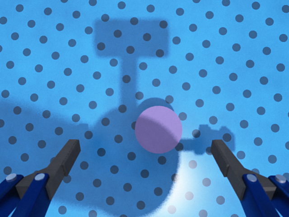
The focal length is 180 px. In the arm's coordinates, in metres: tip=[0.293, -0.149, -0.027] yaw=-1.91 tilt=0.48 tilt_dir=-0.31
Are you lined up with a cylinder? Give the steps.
Cylinder: at (158, 129)
Where the gripper would land: (145, 144)
Gap right in the image ≈ 0.010 m
Gap up in the image ≈ 0.011 m
Image right, in the arm's axes = (cos(yaw), sin(yaw)) = (cos(-1.91), sin(-1.91)) = (-0.333, -0.943)
Image up, in the arm's axes = (-sin(yaw), cos(yaw)) = (0.943, -0.333)
Move = gap right · image right + gap up · image up = 0.010 · (-0.333, -0.943) + 0.011 · (0.943, -0.333) = (0.007, -0.013) m
New position = tip + move = (0.293, -0.149) + (0.007, -0.013) = (0.300, -0.162) m
Distance to move = √(0.007² + (-0.013)²) = 0.015 m
Lined up (within 0.02 m)? 0.015 < 0.02, so yes
